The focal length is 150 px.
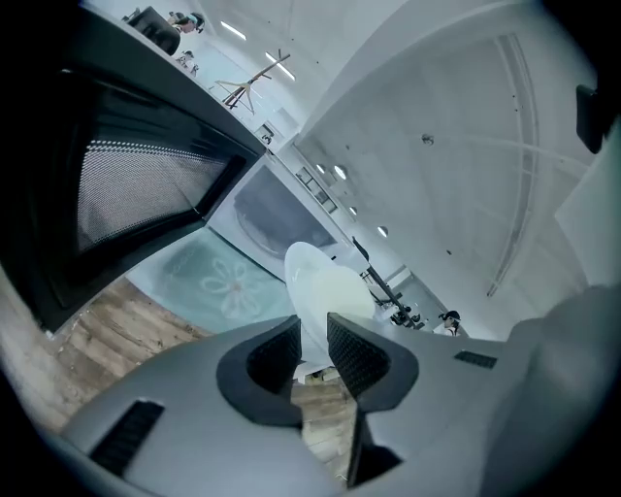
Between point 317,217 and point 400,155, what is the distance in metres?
3.302

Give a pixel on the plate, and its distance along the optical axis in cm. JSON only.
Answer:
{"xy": [325, 286], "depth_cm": 14.8}

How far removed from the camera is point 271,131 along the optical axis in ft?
12.059

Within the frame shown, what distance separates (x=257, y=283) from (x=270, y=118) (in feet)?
16.489

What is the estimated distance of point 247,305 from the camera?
0.960 feet

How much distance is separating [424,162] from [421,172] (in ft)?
0.898

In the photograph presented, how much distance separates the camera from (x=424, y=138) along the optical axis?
159.6 centimetres

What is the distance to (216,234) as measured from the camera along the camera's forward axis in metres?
0.348

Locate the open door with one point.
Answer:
[126,185]

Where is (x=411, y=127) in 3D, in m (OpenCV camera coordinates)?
(1.624, -1.936, 1.728)

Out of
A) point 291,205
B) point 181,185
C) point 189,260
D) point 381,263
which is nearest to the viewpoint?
point 181,185

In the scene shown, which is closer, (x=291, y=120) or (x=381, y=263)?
(x=291, y=120)

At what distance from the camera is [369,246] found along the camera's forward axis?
6.172 meters

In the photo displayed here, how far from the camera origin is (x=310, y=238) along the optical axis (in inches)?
16.18

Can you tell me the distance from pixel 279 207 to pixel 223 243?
17.8 centimetres

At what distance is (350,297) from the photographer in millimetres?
148

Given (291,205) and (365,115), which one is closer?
(291,205)

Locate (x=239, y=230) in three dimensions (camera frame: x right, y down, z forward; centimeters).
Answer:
(-18.9, -4.0, 35.5)

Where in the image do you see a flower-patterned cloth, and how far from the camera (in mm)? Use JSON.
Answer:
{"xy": [219, 286], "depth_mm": 265}

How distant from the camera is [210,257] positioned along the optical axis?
0.288 metres
